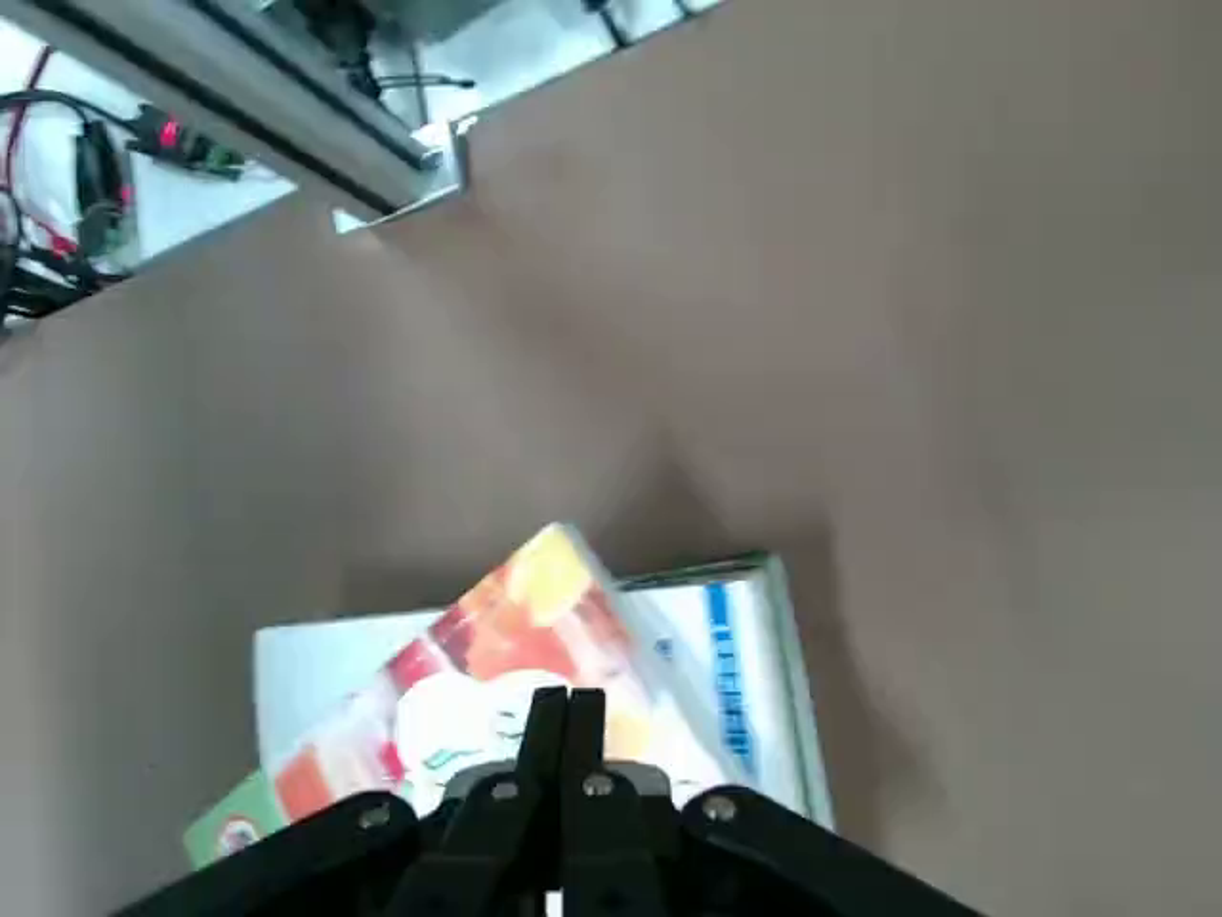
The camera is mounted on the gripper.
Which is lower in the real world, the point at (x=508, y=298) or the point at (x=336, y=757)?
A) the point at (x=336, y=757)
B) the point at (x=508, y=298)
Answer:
B) the point at (x=508, y=298)
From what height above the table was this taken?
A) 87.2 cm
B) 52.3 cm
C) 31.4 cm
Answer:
C) 31.4 cm
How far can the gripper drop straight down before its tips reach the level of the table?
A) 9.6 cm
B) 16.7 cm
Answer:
B) 16.7 cm
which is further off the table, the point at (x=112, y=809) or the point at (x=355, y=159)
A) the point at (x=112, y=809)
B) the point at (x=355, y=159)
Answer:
B) the point at (x=355, y=159)
